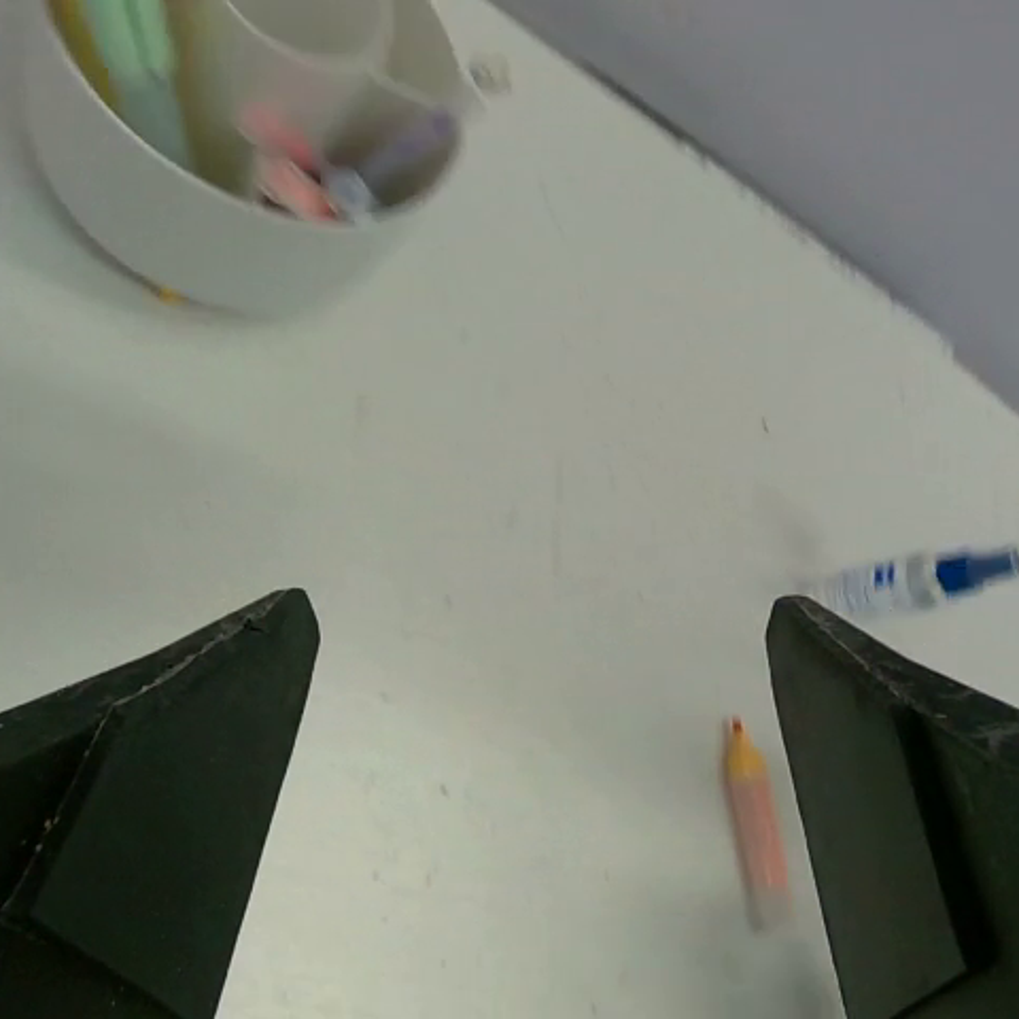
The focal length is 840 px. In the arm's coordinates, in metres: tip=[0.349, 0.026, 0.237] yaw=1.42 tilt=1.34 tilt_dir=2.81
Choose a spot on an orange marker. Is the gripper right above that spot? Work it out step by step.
Orange marker: at (746, 769)
Spot straight below the gripper: (222, 738)
Error right in the image: about 0.266 m
Error up in the image: about 0.005 m (measured in the arm's xy plane; from this camera angle, the point appears below the landing spot)
Image right, in the arm's axes = (cos(yaw), sin(yaw)) = (cos(1.42), sin(1.42)) = (0.150, 0.989)
Image up, in the arm's axes = (-sin(yaw), cos(yaw)) = (-0.989, 0.150)
Move = error right * image right + error up * image up = 0.266 * (0.150, 0.989) + 0.005 * (-0.989, 0.150) = (0.035, 0.264) m
Goal = tip + move = (0.349, 0.026) + (0.035, 0.264) = (0.384, 0.290) m
Length of the move = sqrt(0.035^2 + 0.264^2) = 0.266 m
Lined up (within 0.02 m)? 0.266 >= 0.02, so no
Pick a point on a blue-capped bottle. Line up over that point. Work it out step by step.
Blue-capped bottle: at (916, 582)
Spot straight below the gripper: (222, 738)
Error right in the image: about 0.326 m
Error up in the image: about 0.100 m
Image right, in the arm's axes = (cos(yaw), sin(yaw)) = (cos(1.42), sin(1.42)) = (0.150, 0.989)
Image up, in the arm's axes = (-sin(yaw), cos(yaw)) = (-0.989, 0.150)
Move = error right * image right + error up * image up = 0.326 * (0.150, 0.989) + 0.100 * (-0.989, 0.150) = (-0.050, 0.337) m
Goal = tip + move = (0.349, 0.026) + (-0.050, 0.337) = (0.299, 0.363) m
Length of the move = sqrt((-0.050)^2 + 0.337^2) = 0.341 m
Lined up to begin with (within 0.02 m)? 0.341 >= 0.02, so no
